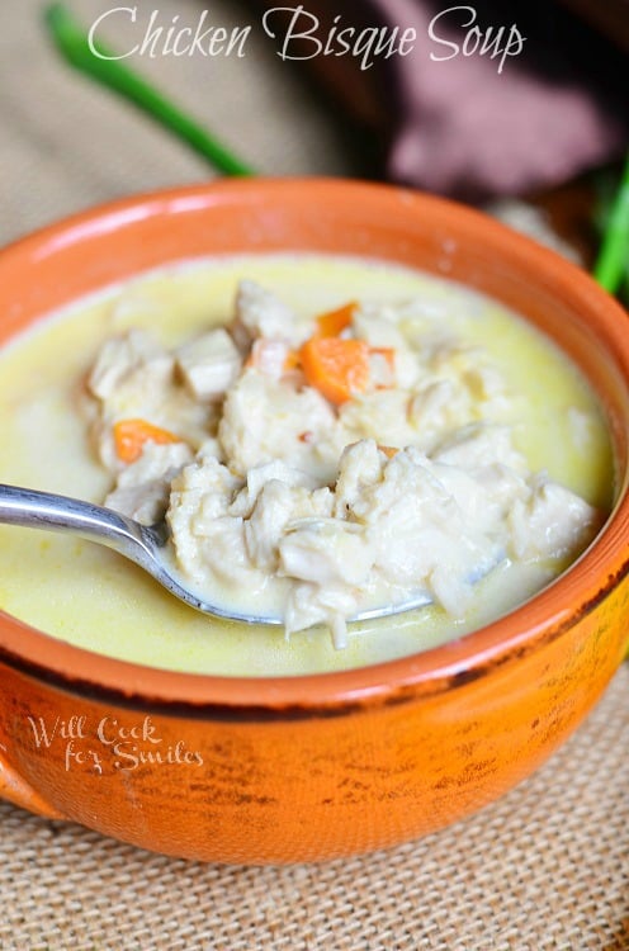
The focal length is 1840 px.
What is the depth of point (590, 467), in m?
0.340
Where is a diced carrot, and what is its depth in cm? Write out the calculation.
Position in the image: (336, 367)
Endpoints: (302, 346), (367, 384)
Size in the image = √((367 − 302)² + (384 − 346)²) = 75 px
Actual size ≈ 1.4 cm
Depth = focal length × actual size ÷ size in the image = 1840 × 1.4 ÷ 75 = 34.3 cm
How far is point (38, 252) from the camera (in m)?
0.375
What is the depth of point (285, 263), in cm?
39.9
